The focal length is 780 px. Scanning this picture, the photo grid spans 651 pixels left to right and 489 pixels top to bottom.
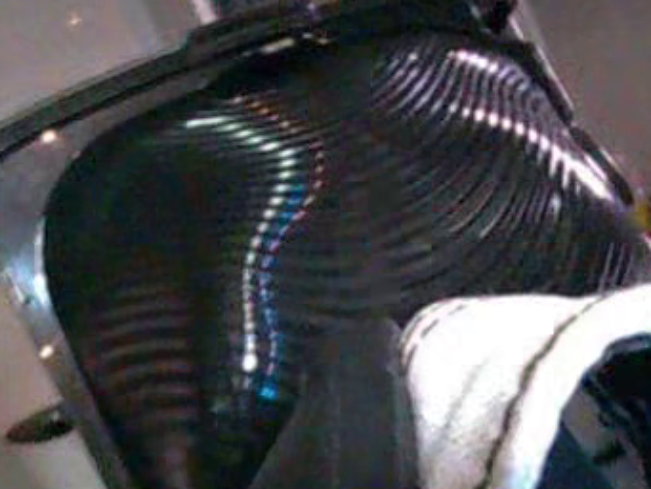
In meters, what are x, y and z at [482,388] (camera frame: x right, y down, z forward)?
(0.013, 0.012, 0.066)

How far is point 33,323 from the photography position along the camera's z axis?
1.355 feet

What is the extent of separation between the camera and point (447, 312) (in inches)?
3.17

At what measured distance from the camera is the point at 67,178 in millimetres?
433

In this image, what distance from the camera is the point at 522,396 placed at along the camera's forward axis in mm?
63

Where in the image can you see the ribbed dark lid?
[323, 233]

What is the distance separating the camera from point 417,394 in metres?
0.072

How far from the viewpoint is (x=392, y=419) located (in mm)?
68

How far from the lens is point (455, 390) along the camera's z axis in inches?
2.70

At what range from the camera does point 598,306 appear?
0.218 ft
